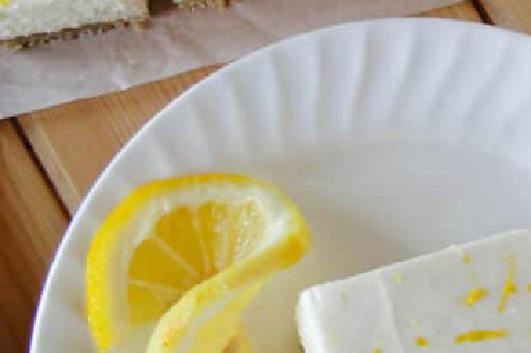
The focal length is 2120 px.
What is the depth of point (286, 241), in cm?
50.0
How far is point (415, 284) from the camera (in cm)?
50.2
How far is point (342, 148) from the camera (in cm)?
53.4
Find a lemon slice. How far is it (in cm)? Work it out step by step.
Location: (185, 246)
Opposite edges: (86, 290), (290, 202)
Size in pixels = √((290 - 86)² + (290 - 202)²) = 222 px
Real size ≈ 5.3 cm
Distance = focal length × real size / size in pixels = 2120 × 5.3 / 222 = 50.6 cm
